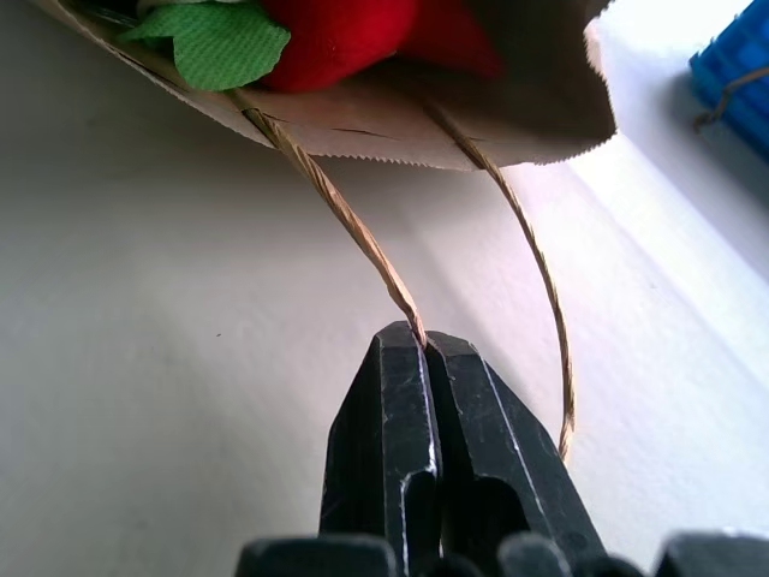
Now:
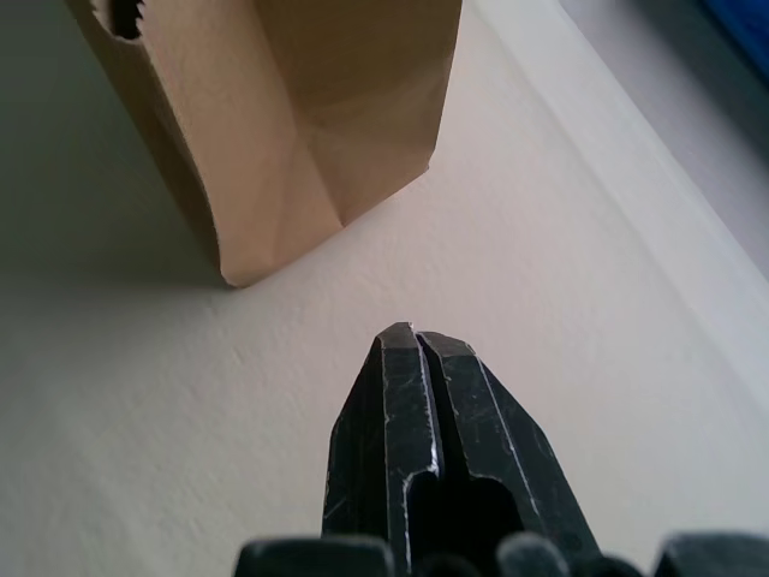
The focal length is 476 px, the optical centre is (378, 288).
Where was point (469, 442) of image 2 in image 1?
on the gripper
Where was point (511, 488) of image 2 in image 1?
on the gripper
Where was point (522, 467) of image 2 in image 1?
on the gripper
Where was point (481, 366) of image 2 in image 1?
on the gripper
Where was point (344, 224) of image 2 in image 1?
hidden
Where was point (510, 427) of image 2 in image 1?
on the gripper
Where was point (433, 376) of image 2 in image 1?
on the gripper
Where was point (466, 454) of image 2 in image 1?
on the gripper
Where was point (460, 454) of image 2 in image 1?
on the gripper
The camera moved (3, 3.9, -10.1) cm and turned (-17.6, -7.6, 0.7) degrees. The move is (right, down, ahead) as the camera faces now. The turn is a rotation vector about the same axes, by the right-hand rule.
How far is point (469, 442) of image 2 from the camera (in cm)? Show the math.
Match in image 1: it moves with the camera, so can't triangulate
Estimated depth ≈ 6.2 cm
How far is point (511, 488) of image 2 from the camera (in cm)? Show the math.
Match in image 1: it moves with the camera, so can't triangulate
Estimated depth ≈ 5.8 cm
